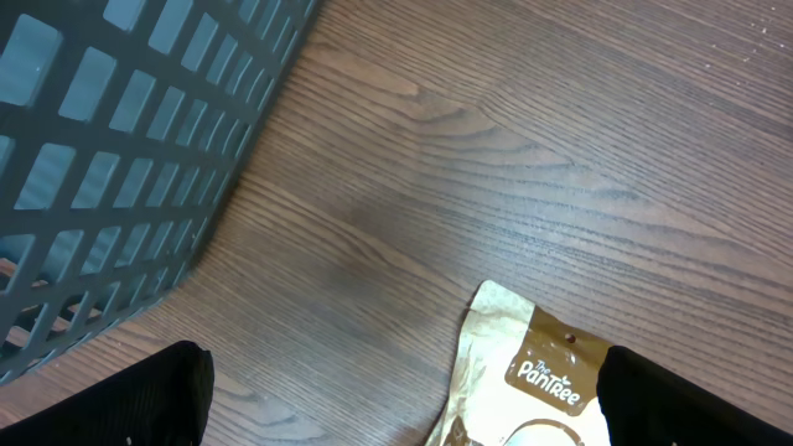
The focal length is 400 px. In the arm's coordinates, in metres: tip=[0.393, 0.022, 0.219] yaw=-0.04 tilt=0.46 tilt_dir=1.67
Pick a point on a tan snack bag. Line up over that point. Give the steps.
Tan snack bag: at (529, 359)
Where the gripper would land: (416, 267)
Error right in the picture ≈ 0.084 m
Error up in the picture ≈ -0.064 m
Picture right, in the arm's axes = (cos(yaw), sin(yaw)) = (cos(-0.04), sin(-0.04)) = (0.999, -0.040)
Picture up, in the arm's axes = (-sin(yaw), cos(yaw)) = (0.040, 0.999)
Move = error right × picture right + error up × picture up = 0.084 × (0.999, -0.040) + (-0.064) × (0.040, 0.999) = (0.081, -0.067) m
Target = tip + move = (0.393, 0.022) + (0.081, -0.067) = (0.474, -0.045) m
Length of the move = √(0.081² + (-0.067)²) = 0.105 m
Already lined up (within 0.02 m)? 0.105 ≥ 0.02, so no
